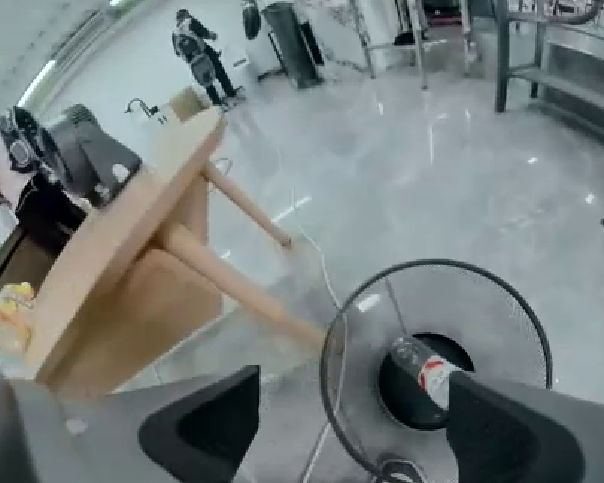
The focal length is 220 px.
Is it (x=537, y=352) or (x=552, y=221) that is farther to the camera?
(x=552, y=221)

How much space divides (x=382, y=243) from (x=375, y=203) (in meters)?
0.170

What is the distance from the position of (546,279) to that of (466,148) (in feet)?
1.898

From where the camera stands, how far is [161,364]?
0.717 meters

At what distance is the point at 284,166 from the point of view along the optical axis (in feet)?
3.737

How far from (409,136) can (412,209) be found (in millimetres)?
457

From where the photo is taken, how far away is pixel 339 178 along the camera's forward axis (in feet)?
2.876

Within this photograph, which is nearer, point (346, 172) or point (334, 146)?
point (346, 172)

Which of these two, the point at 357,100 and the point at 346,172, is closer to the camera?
the point at 346,172

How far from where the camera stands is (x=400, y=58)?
65.79 inches

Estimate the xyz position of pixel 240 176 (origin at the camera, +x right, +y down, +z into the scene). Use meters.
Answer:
(-0.352, -0.368, 1.298)

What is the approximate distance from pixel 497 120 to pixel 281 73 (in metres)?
4.128

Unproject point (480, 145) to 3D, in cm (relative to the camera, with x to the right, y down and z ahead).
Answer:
(65.4, -39.1, 66.0)

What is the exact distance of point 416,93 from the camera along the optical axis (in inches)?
44.63

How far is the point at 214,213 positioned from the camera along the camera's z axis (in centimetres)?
116.0

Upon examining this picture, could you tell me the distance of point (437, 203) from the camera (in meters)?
0.593

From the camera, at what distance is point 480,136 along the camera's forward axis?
689 mm

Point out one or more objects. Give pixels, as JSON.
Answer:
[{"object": "trash bin", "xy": [516, 336]}, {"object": "bottle", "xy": [422, 368]}]
